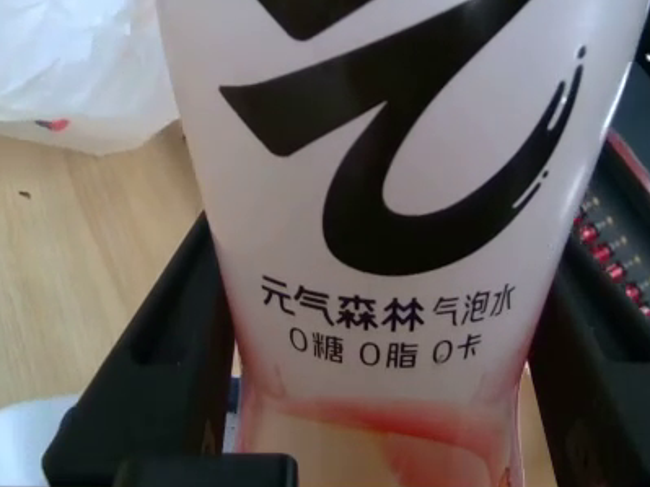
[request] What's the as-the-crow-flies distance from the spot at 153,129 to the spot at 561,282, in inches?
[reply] About 10.8 in apart.
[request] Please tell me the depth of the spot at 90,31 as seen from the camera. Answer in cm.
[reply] About 23.8 cm from the camera.
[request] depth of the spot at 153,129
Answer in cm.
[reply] Its depth is about 31.3 cm.
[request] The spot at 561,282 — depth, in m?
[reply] That's 0.090 m.
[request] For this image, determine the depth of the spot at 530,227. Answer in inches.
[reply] It's 2.8 in away.
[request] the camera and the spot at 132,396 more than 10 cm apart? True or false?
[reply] false
